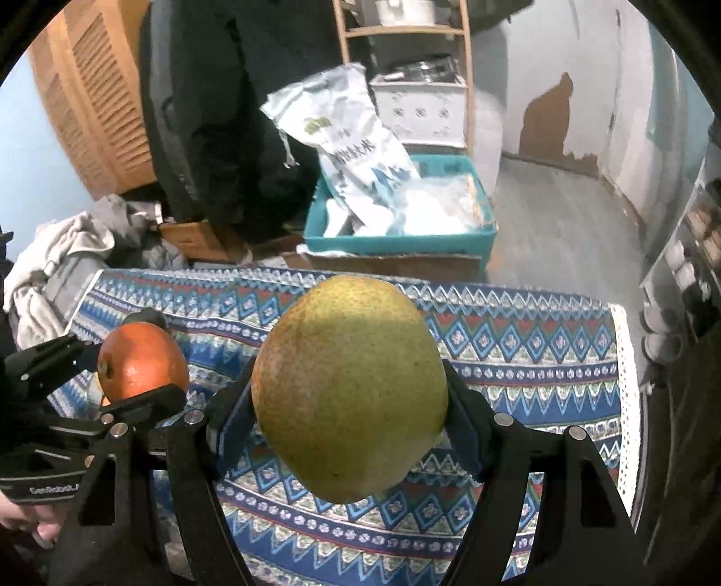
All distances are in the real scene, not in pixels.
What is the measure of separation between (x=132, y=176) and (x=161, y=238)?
0.305 meters

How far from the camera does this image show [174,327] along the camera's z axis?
1.367 ft

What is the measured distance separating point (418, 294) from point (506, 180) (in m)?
1.140

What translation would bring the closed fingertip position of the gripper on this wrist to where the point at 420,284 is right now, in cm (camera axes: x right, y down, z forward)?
(9.3, -4.6, 22.7)

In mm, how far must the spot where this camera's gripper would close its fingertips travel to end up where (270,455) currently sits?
227

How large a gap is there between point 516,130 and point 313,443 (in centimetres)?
164.1

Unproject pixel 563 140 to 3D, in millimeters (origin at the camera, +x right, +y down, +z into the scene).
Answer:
(1176, -827, 1013)

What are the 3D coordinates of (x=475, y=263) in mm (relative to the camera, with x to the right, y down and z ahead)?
(237, -53, 482)

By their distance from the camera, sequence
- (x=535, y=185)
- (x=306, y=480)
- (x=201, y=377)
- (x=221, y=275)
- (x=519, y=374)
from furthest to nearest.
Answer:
(x=535, y=185)
(x=221, y=275)
(x=201, y=377)
(x=519, y=374)
(x=306, y=480)

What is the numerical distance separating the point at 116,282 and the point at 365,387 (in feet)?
2.369

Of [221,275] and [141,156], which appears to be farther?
[141,156]

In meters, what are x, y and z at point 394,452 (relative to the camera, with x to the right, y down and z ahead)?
(0.014, 0.048, 0.073)

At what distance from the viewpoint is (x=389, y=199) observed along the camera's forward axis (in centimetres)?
50.9

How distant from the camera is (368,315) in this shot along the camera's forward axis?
0.274ft

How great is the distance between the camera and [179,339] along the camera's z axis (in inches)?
15.61

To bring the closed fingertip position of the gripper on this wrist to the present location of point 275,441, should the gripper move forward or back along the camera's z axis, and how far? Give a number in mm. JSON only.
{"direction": "back", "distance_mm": 51}

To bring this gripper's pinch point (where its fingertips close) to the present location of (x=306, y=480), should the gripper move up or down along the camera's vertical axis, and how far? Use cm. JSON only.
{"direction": "down", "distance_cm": 2.7}

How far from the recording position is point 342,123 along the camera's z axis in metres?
0.484

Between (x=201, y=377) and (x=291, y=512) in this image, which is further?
(x=201, y=377)

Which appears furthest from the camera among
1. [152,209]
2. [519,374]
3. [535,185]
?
[535,185]

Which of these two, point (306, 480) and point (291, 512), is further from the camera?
point (291, 512)

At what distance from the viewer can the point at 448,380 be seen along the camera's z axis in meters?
0.094

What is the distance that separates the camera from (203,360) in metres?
0.341

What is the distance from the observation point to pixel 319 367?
0.242 feet

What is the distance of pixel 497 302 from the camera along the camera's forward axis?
321 millimetres

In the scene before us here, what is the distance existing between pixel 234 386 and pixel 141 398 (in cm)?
6.5

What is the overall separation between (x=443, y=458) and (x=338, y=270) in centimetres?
38.3
